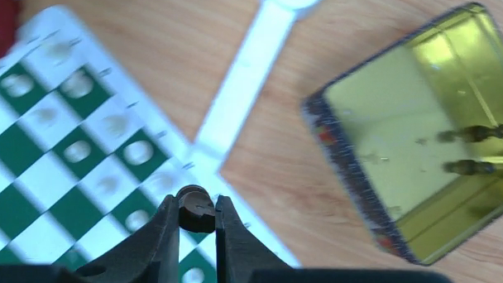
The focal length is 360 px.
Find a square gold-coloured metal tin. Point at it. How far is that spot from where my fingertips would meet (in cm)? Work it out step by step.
Where the fingertips would meet: at (199, 204), depth ≈ 14.9 cm
Square gold-coloured metal tin: at (396, 116), depth ≈ 34.3 cm
Forward = object depth - fingertip depth = 34.3 - 14.9 = 19.4 cm
Right of the fingertips ≈ 18.3 cm
Down from the fingertips ≈ -6.0 cm
Straight-line distance = √(forward² + right² + down²) = √(19.4² + 18.3² + (-6.0)²) = 27.3 cm
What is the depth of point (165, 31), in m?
0.322
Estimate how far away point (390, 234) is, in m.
0.298
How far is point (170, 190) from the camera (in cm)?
31.5
